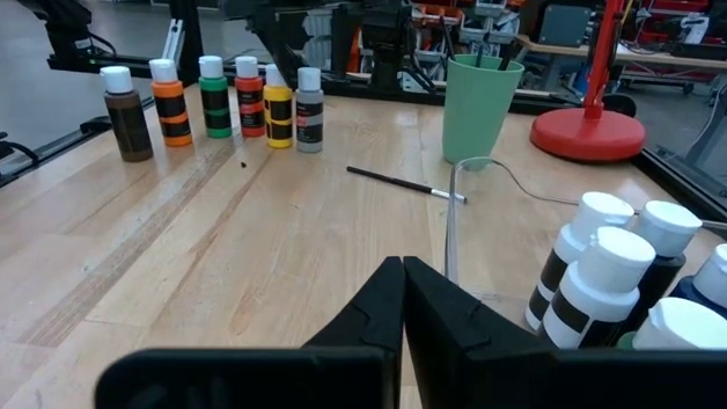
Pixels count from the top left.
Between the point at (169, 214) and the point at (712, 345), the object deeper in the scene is the point at (169, 214).
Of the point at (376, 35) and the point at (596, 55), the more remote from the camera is the point at (376, 35).
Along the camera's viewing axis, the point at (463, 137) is 0.460 m out.
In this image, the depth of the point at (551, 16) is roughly 1.890 m.
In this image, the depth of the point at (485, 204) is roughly 0.407 m.
